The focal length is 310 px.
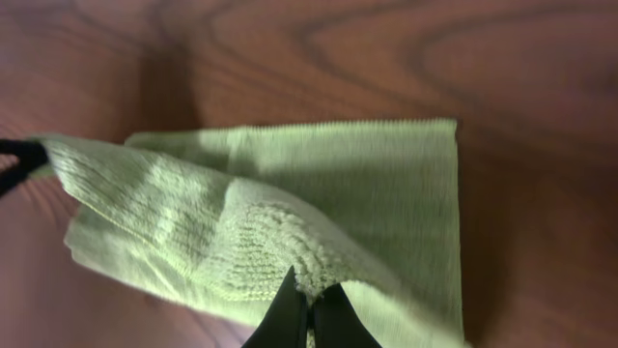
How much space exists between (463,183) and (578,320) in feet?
0.259

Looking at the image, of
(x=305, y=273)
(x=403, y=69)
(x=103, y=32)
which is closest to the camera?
(x=305, y=273)

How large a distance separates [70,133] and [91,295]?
0.616 feet

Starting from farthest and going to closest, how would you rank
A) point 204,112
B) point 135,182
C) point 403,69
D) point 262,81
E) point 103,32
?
point 103,32 > point 204,112 > point 262,81 > point 135,182 > point 403,69

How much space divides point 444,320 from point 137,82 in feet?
1.116

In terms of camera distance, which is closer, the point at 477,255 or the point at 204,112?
the point at 477,255

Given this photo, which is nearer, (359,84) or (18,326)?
(359,84)

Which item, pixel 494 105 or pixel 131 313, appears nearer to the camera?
pixel 494 105

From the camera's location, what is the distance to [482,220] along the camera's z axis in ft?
0.547

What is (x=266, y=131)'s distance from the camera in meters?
0.237

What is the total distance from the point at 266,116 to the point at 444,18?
138mm

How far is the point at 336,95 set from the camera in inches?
8.68

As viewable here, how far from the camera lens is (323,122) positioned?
0.221 metres

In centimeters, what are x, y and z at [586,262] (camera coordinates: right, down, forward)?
(13.1, 4.2, 14.5)

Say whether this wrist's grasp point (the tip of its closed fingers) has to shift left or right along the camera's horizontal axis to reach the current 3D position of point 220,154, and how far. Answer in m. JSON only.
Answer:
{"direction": "left", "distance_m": 0.069}

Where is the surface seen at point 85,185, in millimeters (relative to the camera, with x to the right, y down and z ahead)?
(-152, 9, 214)

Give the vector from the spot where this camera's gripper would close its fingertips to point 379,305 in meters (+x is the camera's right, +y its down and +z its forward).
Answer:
(0.041, 0.039, 0.079)

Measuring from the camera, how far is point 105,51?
1.187 ft

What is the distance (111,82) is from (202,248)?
0.247 m

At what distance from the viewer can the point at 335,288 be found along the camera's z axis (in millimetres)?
75

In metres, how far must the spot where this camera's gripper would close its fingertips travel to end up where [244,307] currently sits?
0.130

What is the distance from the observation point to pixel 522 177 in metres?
0.163

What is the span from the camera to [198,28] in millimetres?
300

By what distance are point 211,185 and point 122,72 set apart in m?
0.213

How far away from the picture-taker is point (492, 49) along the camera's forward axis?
0.600 feet

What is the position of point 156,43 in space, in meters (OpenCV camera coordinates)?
(-0.155, -0.133, 0.323)

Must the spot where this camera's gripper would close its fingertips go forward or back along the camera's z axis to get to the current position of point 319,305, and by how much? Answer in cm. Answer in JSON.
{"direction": "back", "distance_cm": 2.7}
